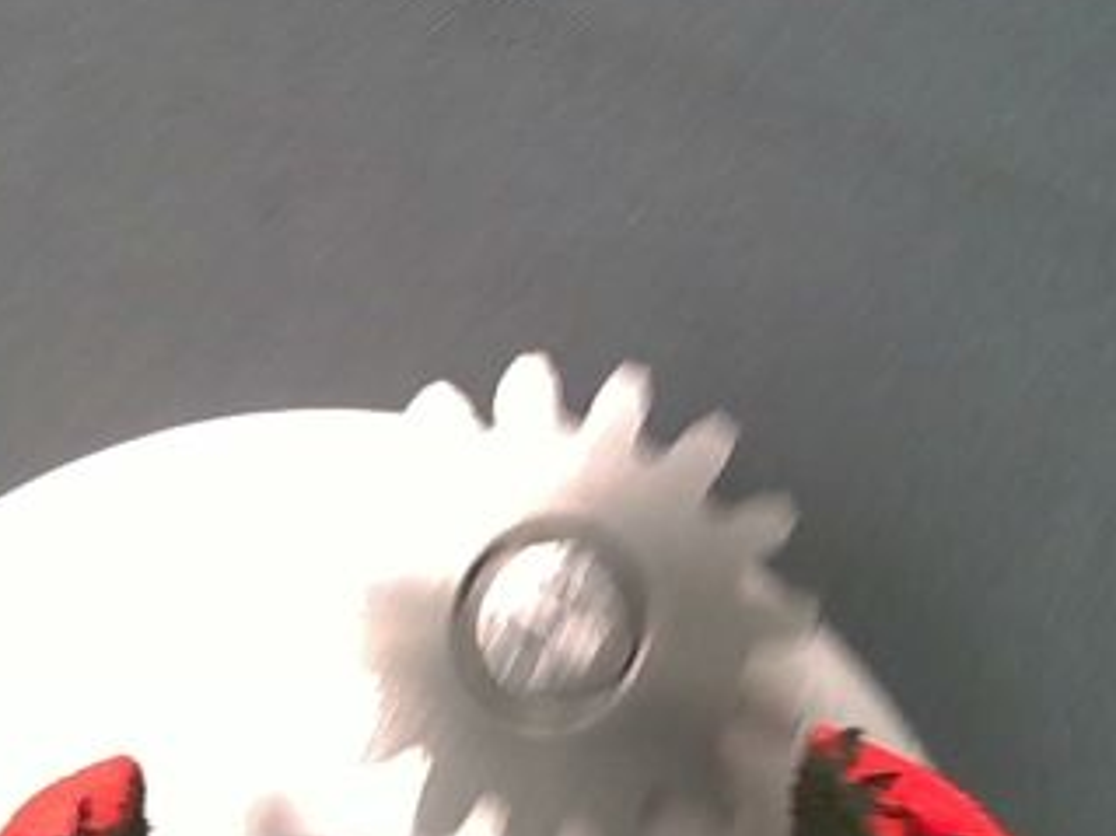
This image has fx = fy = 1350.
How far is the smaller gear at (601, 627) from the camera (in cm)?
12.7
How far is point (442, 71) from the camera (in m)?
0.15
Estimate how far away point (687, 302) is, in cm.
14.5
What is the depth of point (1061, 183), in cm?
14.4
